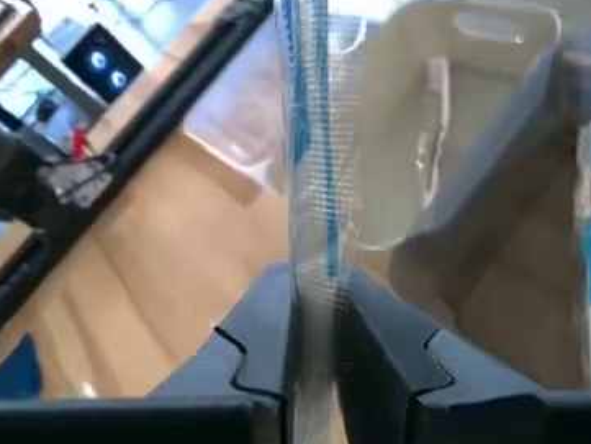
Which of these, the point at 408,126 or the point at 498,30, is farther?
the point at 408,126

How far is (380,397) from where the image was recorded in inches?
2.94

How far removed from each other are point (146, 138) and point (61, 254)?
0.177m

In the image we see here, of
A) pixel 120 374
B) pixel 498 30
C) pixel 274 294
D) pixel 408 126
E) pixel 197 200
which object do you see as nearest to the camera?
pixel 274 294

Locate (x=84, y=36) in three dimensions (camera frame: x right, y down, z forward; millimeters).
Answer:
(-885, -775, 2156)

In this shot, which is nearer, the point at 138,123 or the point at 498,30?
the point at 498,30

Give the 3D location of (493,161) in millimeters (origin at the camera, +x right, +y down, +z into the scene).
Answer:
(118, -37, 324)

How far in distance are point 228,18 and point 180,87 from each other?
0.114m

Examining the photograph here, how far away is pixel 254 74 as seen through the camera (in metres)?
0.619

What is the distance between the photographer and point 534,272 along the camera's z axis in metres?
0.341

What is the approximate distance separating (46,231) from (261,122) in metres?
0.297

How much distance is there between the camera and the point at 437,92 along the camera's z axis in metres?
0.427

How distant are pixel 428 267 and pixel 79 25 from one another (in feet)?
7.717

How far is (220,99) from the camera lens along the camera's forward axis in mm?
632

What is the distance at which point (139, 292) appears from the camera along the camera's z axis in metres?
0.534

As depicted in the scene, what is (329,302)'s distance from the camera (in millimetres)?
86

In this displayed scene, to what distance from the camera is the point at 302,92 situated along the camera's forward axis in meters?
0.076

